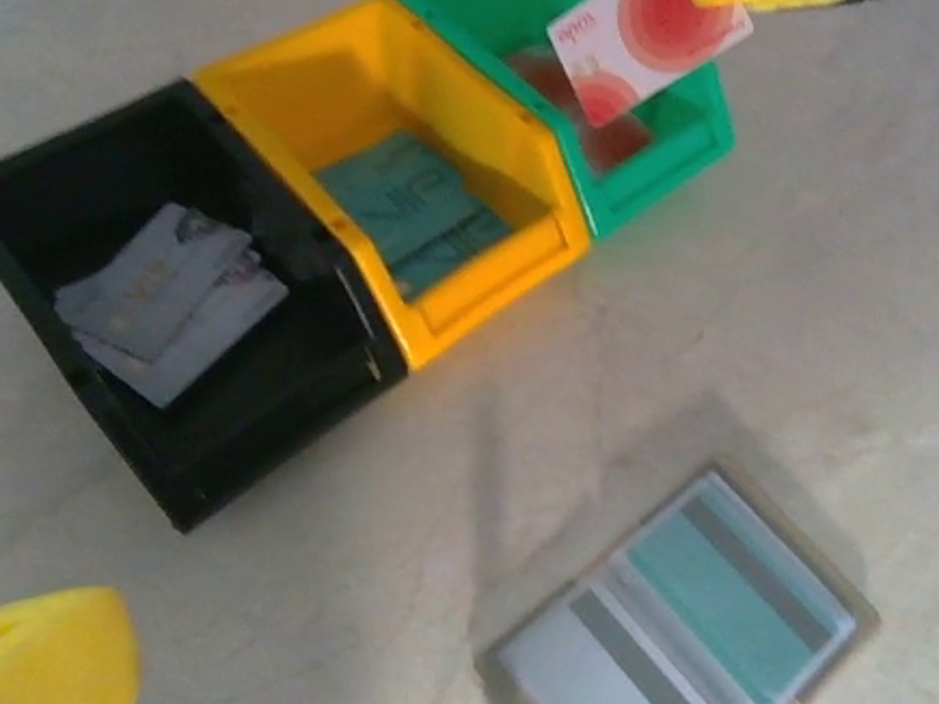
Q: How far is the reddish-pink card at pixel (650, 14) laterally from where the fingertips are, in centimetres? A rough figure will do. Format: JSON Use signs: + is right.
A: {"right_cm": 4}
